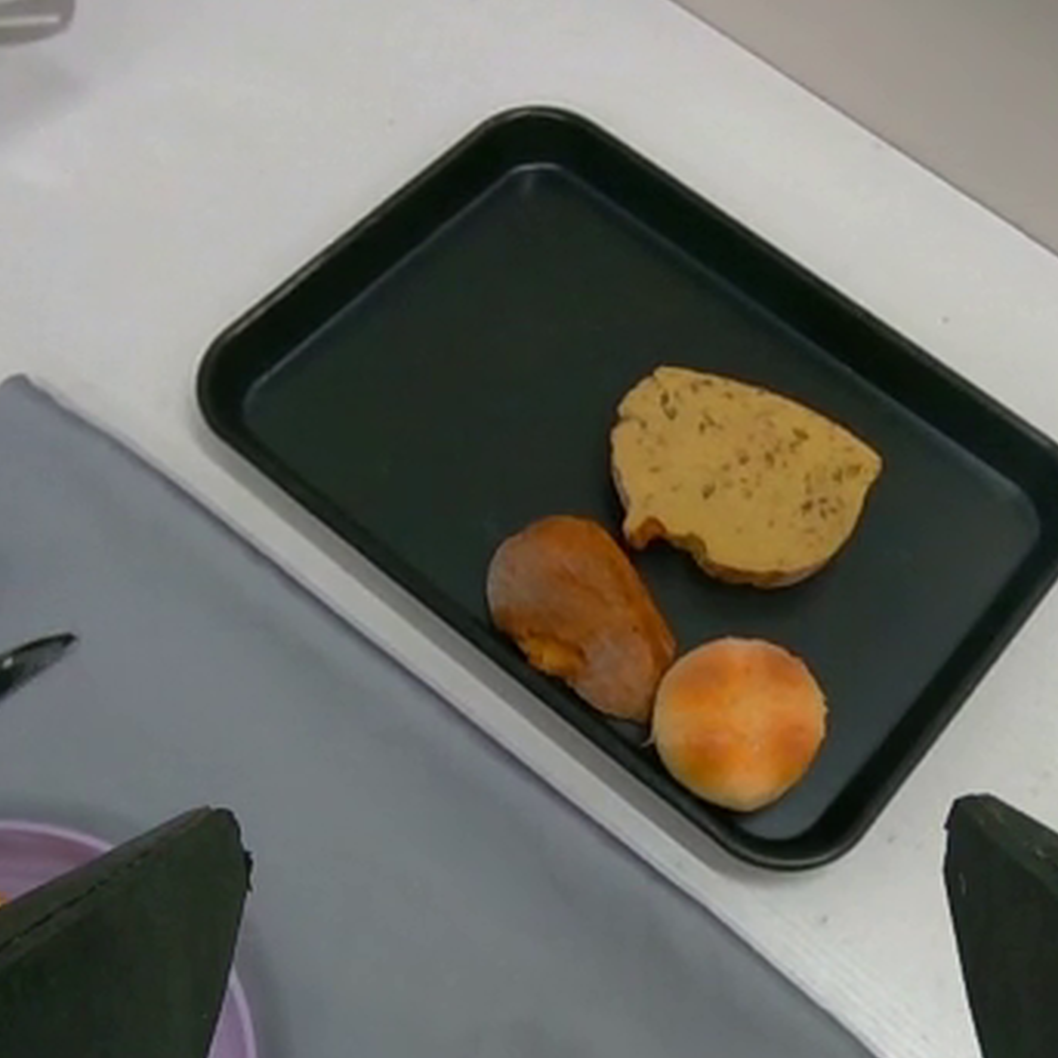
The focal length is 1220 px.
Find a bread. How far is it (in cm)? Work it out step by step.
Location: (735, 476)
Endpoints: (612, 436), (855, 526)
Span in the image = sqrt((855 - 612)^2 + (526 - 436)^2) = 259 px
True span: about 10.9 cm
Distance from the camera = focal length * true span / span in the image = 1220 * 10.9 / 259 = 51.3 cm
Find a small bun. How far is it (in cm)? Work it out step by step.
Location: (741, 710)
Endpoints: (661, 683), (813, 759)
Span in the image = sqrt((813 - 661)^2 + (759 - 683)^2) = 170 px
True span: about 6.4 cm
Distance from the camera = focal length * true span / span in the image = 1220 * 6.4 / 170 = 45.9 cm
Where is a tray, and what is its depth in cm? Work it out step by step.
Location: (427, 387)
Endpoints: (350, 236), (961, 701)
Span in the image = sqrt((961 - 350)^2 + (701 - 236)^2) = 768 px
True span: about 34.0 cm
Distance from the camera = focal length * true span / span in the image = 1220 * 34.0 / 768 = 54.0 cm
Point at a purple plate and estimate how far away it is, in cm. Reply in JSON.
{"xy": [7, 855], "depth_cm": 43.5}
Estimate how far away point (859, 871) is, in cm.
47.7
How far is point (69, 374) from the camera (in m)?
0.532
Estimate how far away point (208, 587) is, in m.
0.492
